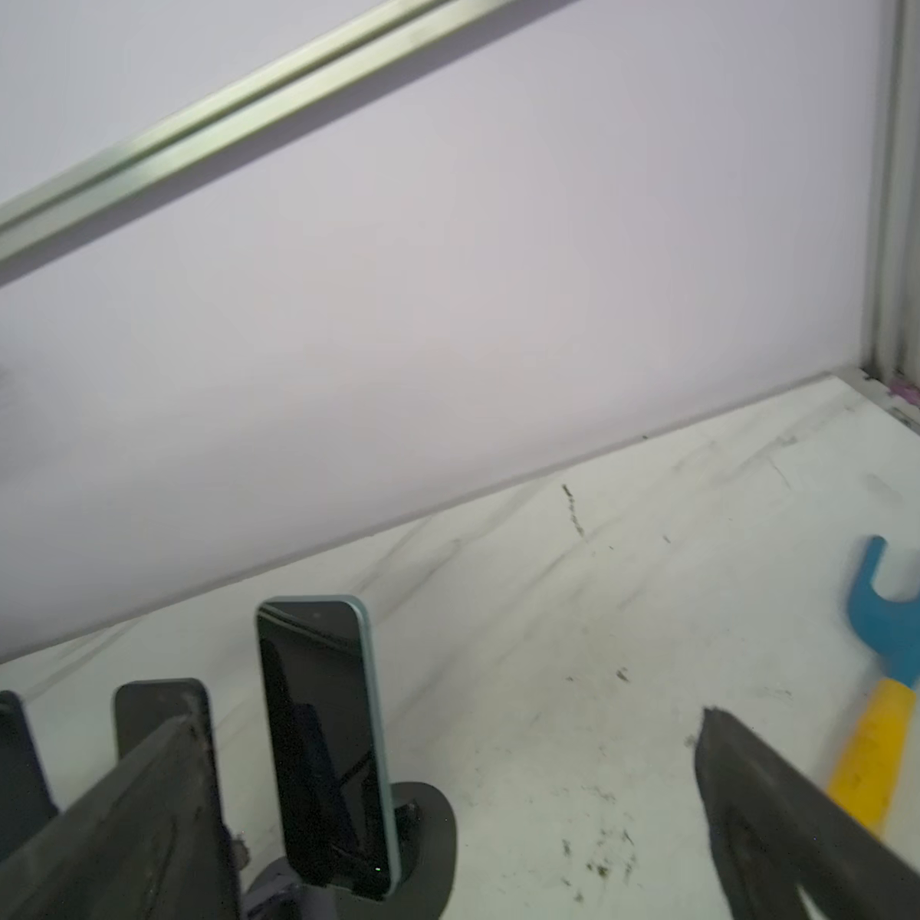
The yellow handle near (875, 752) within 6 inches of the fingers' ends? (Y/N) N
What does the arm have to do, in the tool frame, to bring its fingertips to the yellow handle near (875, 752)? right 8.6 inches / down 6.2 inches / forward 4.3 inches
